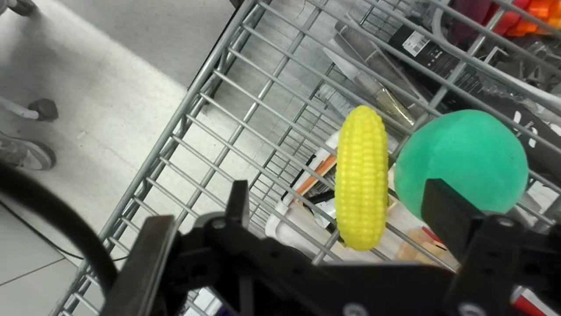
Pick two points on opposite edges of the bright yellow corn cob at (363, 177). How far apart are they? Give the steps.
Physical size ≈ 3.1 cm
Opposite edges: (335, 177), (387, 177)
Apparent size = 387 − 335 = 52 px
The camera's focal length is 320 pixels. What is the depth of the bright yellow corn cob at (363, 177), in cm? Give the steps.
Depth = focal length × physical size ÷ apparent size = 320 × 3.1 ÷ 52 = 19.1 cm
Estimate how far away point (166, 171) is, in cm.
105.1
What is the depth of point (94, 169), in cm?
109.0
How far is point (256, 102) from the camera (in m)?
0.241
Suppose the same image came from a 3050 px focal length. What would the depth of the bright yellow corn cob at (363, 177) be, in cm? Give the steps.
Depth = focal length × physical size ÷ apparent size = 3050 × 3.1 ÷ 52 = 181.8 cm
